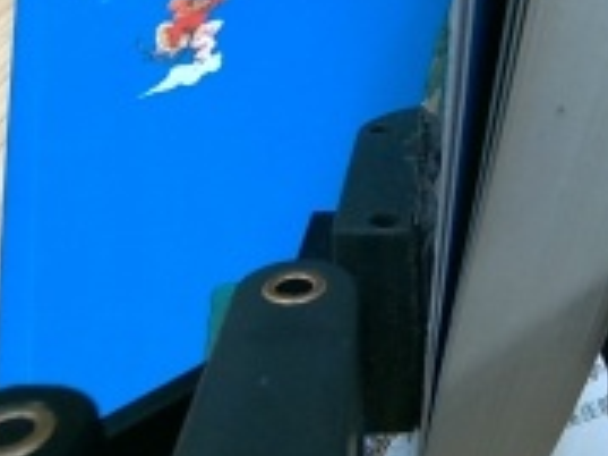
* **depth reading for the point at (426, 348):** 8.4 centimetres
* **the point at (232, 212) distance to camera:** 14.8 centimetres
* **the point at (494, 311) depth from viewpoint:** 7.9 centimetres
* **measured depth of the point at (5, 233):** 17.0 centimetres
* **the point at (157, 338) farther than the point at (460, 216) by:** 6.0 centimetres
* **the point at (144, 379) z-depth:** 13.0 centimetres
